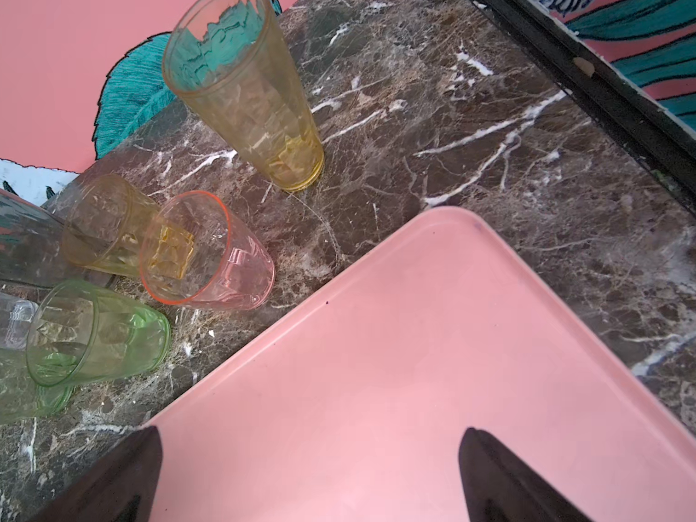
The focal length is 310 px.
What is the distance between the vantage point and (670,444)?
19.6 cm

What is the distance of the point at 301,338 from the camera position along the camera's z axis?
26.7cm

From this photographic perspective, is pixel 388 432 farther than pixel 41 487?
No

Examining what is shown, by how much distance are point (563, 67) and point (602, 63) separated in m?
0.06

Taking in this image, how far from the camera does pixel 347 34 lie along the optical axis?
356 mm

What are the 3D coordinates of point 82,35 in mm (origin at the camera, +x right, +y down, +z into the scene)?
(-308, -245, 329)

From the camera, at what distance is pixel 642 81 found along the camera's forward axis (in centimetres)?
30.6

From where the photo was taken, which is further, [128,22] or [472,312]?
[128,22]

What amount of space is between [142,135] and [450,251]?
0.43m

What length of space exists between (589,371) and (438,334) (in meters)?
0.09

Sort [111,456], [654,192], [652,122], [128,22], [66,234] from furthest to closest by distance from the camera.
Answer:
[128,22] → [652,122] → [66,234] → [654,192] → [111,456]

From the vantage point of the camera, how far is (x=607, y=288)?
8.90 inches

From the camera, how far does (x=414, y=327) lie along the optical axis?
0.25 m

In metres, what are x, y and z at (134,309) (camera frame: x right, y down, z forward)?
(-0.198, 0.042, 0.263)

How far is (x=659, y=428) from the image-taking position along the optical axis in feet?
0.65

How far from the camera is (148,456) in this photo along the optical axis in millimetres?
81

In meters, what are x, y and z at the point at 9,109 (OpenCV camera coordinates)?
(-0.427, -0.180, 0.344)

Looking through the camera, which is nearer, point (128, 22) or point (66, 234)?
point (66, 234)

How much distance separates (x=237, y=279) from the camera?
22.4cm

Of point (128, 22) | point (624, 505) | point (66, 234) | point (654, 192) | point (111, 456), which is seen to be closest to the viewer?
point (111, 456)

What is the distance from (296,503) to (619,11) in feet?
1.49

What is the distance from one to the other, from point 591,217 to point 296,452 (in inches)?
10.61

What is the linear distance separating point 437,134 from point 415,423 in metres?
0.23
